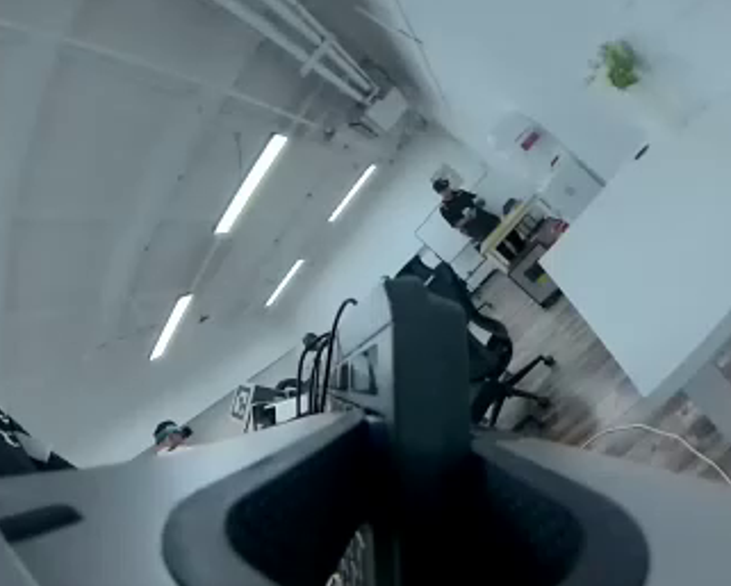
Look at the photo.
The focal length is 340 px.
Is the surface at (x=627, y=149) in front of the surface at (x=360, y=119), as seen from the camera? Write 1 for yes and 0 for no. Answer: 1
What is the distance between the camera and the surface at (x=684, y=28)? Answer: It's roughly 0.44 m from the lens.
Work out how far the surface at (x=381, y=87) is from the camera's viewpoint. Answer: Close to 3.74 m.
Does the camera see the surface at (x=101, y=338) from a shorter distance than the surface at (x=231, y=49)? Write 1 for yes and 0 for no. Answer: 0
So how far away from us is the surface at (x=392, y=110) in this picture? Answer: 4.05 m, roughly.
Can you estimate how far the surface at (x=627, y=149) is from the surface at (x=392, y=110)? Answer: About 3.48 m, straight-line.
